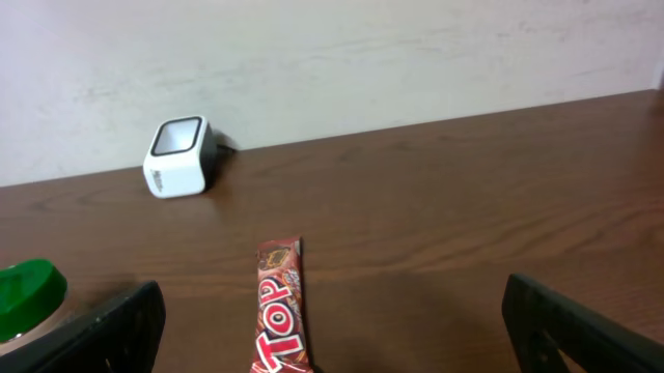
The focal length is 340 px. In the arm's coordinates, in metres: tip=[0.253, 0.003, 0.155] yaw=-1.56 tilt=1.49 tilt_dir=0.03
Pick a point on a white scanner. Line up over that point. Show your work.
White scanner: at (178, 156)
Where the gripper would land: below the picture
Offset right in the picture ≈ -0.237 m
Offset up in the picture ≈ 0.371 m
Picture right, in the arm's axes = (cos(yaw), sin(yaw)) = (cos(-1.56), sin(-1.56)) = (0.011, -1.000)
Picture up, in the arm's axes = (-sin(yaw), cos(yaw)) = (1.000, 0.011)
Move = offset right × picture right + offset up × picture up = -0.237 × (0.011, -1.000) + 0.371 × (1.000, 0.011) = (0.368, 0.241) m
New position = tip + move = (0.253, 0.003) + (0.368, 0.241) = (0.621, 0.244) m
Distance to move = √(0.368² + 0.241²) = 0.440 m
Lined up before moving (within 0.02 m)? 0.440 ≥ 0.02, so no
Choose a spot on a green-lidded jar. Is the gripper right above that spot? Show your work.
Green-lidded jar: at (25, 295)
Where the gripper would land: below the picture
Offset right in the picture ≈ -0.239 m
Offset up in the picture ≈ 0.105 m
Picture right, in the arm's axes = (cos(yaw), sin(yaw)) = (cos(-1.56), sin(-1.56)) = (0.011, -1.000)
Picture up, in the arm's axes = (-sin(yaw), cos(yaw)) = (1.000, 0.011)
Move = offset right × picture right + offset up × picture up = -0.239 × (0.011, -1.000) + 0.105 × (1.000, 0.011) = (0.102, 0.240) m
New position = tip + move = (0.253, 0.003) + (0.102, 0.240) = (0.355, 0.243) m
Distance to move = √(0.102² + 0.240²) = 0.261 m
Lined up (within 0.02 m)? 0.261 ≥ 0.02, so no
